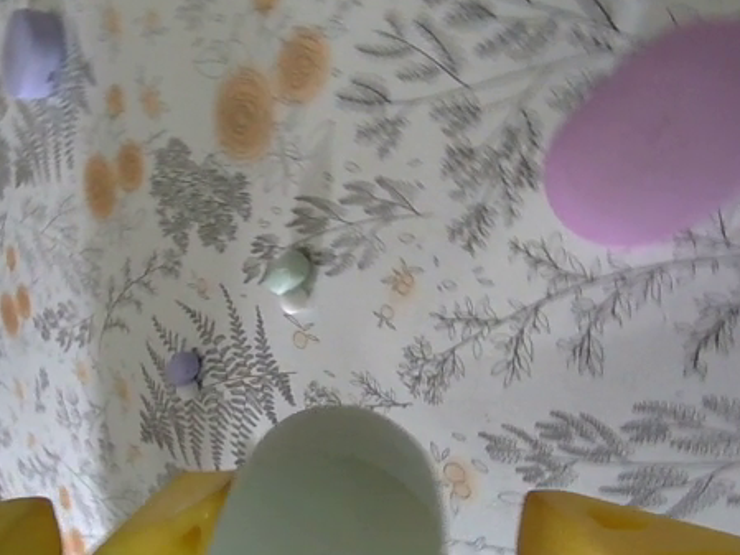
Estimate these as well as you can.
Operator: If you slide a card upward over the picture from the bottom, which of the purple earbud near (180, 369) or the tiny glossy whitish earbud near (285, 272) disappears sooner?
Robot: the purple earbud
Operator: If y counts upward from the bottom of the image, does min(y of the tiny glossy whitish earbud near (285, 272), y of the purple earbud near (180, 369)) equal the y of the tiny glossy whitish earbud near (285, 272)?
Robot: no
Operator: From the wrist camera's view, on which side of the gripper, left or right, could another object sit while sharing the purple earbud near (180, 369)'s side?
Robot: left
